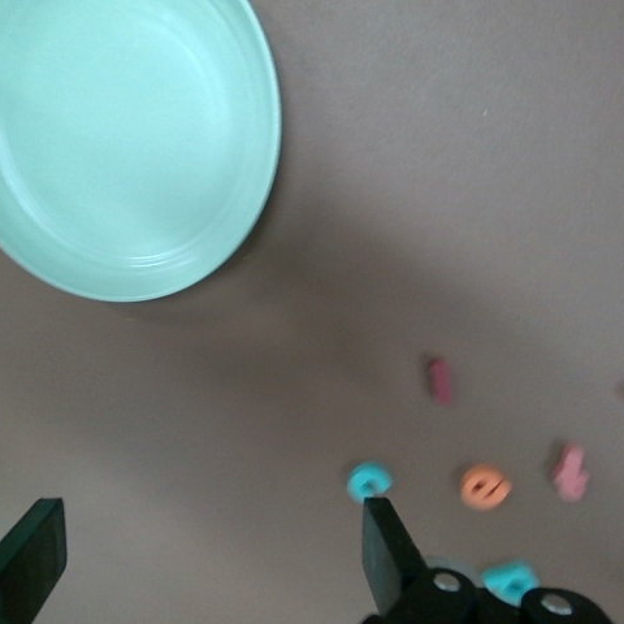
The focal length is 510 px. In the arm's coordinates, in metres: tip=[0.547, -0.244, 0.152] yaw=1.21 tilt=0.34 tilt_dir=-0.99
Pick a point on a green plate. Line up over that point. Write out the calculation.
Green plate: at (108, 126)
Going straight down, the gripper lands at: (283, 325)
Offset right in the image ≈ -0.101 m
Offset up in the image ≈ 0.117 m
Image right, in the arm's axes = (cos(yaw), sin(yaw)) = (cos(1.21), sin(1.21)) = (0.353, 0.936)
Image up, in the arm's axes = (-sin(yaw), cos(yaw)) = (-0.936, 0.353)
Move = offset right × image right + offset up × image up = -0.101 × (0.353, 0.936) + 0.117 × (-0.936, 0.353) = (-0.145, -0.053) m
New position = tip + move = (0.547, -0.244) + (-0.145, -0.053) = (0.402, -0.297) m
Distance to move = √((-0.145)² + (-0.053)²) = 0.154 m
Already lined up (within 0.02 m)? 0.154 ≥ 0.02, so no
